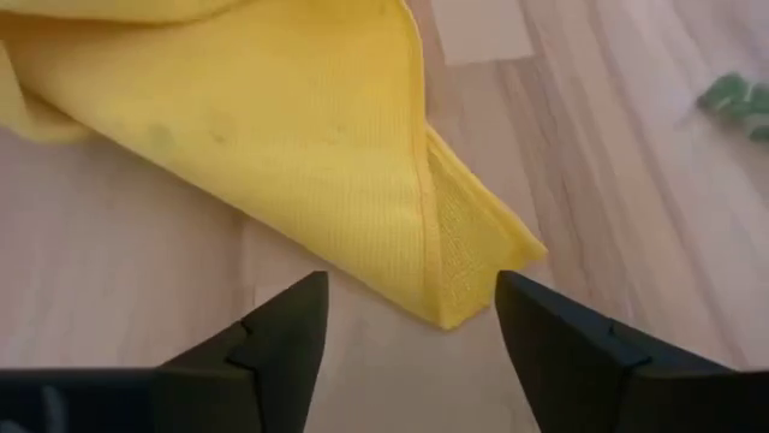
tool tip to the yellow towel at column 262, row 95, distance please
Roughly 10.4 centimetres
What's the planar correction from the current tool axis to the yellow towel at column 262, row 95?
6.1 centimetres left, 4.7 centimetres up
